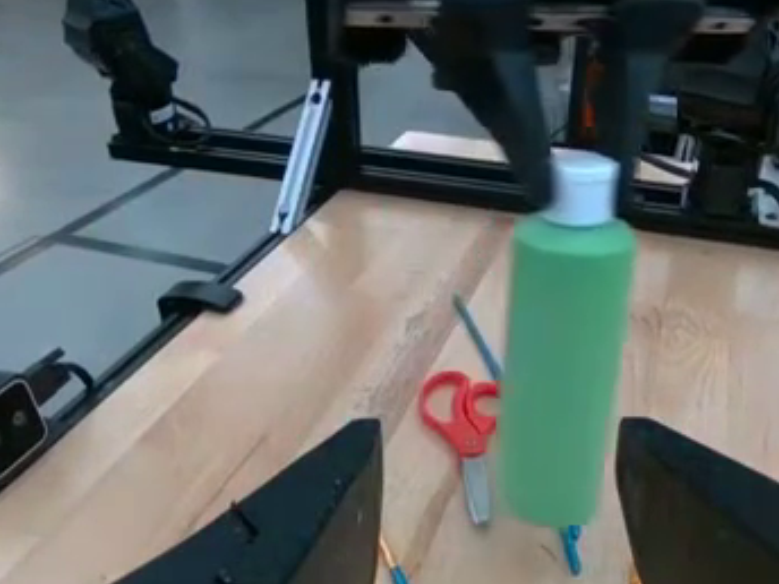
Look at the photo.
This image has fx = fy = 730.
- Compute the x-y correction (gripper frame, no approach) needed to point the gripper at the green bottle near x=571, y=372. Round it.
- 0.05 meters right, 0.07 meters down.
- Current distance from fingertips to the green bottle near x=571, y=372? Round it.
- 0.19 meters.
